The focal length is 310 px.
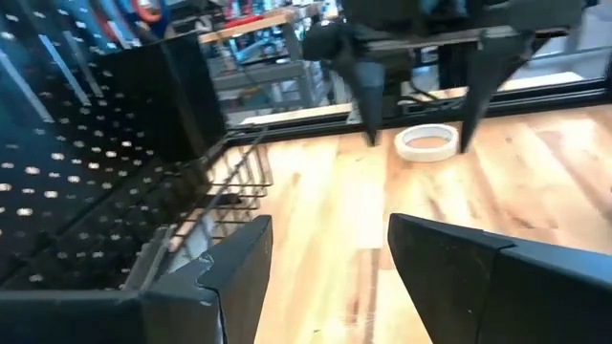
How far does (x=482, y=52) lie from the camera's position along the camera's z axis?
0.19 m

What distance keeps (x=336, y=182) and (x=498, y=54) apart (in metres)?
0.32

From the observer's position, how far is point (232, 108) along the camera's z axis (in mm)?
2523

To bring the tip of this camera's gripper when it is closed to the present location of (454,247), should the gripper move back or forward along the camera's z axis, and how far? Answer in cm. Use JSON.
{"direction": "back", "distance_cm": 3.6}

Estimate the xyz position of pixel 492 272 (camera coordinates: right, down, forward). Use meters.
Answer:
(0.037, 0.019, 0.061)

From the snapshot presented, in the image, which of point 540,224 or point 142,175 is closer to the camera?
point 540,224

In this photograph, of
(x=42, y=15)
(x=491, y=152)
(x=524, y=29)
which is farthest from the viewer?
(x=491, y=152)

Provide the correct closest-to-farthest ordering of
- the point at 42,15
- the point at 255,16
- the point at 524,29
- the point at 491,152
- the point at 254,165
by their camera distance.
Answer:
the point at 524,29, the point at 42,15, the point at 491,152, the point at 254,165, the point at 255,16

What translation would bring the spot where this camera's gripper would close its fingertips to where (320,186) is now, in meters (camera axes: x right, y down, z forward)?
(0.009, -0.001, 0.375)

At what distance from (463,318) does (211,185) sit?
0.48 m

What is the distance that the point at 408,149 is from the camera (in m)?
0.48

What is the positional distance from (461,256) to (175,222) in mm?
428

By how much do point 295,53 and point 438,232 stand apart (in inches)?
80.67

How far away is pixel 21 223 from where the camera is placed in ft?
0.88

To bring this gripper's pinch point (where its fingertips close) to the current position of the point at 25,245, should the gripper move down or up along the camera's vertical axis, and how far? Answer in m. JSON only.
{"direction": "down", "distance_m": 0.043}

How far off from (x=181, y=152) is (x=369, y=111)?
0.24m

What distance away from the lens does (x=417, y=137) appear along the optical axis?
533 millimetres

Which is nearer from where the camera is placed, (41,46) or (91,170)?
(41,46)

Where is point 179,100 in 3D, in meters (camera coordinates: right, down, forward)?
(-0.143, -0.082, 0.340)

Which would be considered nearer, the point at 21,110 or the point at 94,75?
the point at 21,110

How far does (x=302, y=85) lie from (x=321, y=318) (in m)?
2.07

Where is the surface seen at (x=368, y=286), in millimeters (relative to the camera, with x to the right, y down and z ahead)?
(60, 111, 308)

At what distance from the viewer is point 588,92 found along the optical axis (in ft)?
1.63

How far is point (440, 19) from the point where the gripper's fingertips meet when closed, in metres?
0.18

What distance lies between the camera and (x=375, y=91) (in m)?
0.27

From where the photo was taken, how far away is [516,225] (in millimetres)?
328

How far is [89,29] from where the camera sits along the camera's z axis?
32.0 cm
